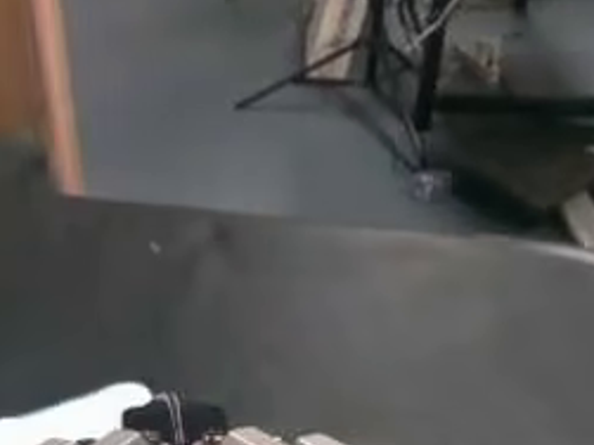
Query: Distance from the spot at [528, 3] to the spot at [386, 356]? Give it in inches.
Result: Approximately 120.1 in
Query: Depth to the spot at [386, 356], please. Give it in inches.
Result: Approximately 12.9 in
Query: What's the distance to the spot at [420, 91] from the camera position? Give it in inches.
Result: Approximately 84.4 in
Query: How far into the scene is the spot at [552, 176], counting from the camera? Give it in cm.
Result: Approximately 201.0 cm
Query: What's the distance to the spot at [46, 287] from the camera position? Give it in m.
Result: Approximately 0.346 m
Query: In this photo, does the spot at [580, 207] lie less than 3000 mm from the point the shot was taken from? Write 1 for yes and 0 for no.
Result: 1
